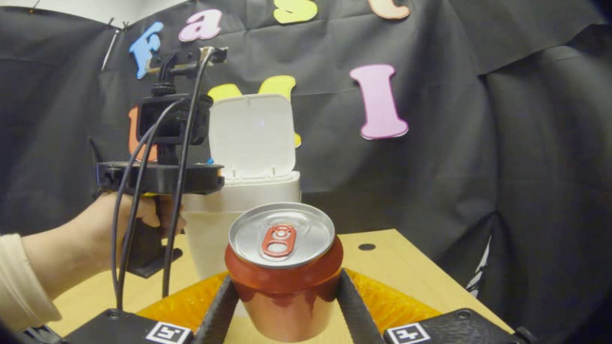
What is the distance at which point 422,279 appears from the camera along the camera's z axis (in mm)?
448

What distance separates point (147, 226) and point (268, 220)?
140 millimetres

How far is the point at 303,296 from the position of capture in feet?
0.331

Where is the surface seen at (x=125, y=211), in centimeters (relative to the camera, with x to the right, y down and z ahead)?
(-15.0, 3.9, 15.6)

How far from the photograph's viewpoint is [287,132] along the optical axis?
1.675 ft

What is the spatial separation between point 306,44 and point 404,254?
35.31 inches

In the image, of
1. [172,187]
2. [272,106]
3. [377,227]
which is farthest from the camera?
[377,227]

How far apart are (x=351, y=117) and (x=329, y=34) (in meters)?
0.410

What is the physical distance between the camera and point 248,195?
1.098 feet

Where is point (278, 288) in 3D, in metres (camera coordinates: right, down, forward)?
(-0.012, 0.060, 0.097)

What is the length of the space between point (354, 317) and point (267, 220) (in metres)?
0.073

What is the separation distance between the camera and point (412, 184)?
790 mm

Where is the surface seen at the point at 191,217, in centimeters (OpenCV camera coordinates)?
(-17.7, 8.1, 34.0)

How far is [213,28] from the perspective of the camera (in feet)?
2.810

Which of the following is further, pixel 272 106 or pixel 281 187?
pixel 272 106

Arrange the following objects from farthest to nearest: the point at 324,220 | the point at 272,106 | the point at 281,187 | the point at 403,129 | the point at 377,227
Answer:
the point at 377,227
the point at 403,129
the point at 272,106
the point at 281,187
the point at 324,220

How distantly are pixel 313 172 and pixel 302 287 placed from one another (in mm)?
739

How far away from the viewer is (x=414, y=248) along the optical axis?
0.630 metres

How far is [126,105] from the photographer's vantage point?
2.921 ft

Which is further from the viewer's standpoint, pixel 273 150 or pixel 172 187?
pixel 273 150

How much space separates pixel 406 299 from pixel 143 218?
0.699ft

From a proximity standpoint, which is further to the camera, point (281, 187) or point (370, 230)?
point (370, 230)

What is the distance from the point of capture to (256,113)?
0.506m
